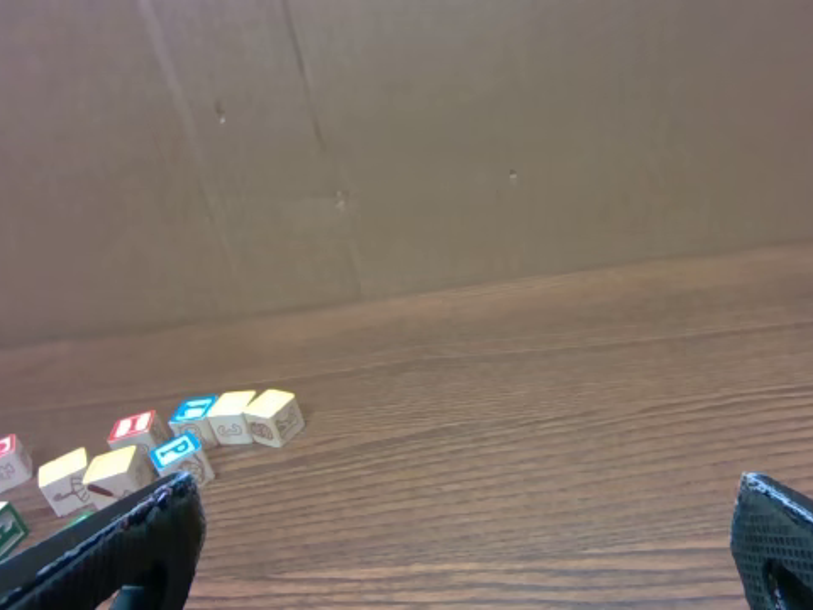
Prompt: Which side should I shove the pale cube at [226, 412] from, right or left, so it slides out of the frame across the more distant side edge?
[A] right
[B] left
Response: B

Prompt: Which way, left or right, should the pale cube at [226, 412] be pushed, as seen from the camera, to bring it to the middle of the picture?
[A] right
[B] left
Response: A

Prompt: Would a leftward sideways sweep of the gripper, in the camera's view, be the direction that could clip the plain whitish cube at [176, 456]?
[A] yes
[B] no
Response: A

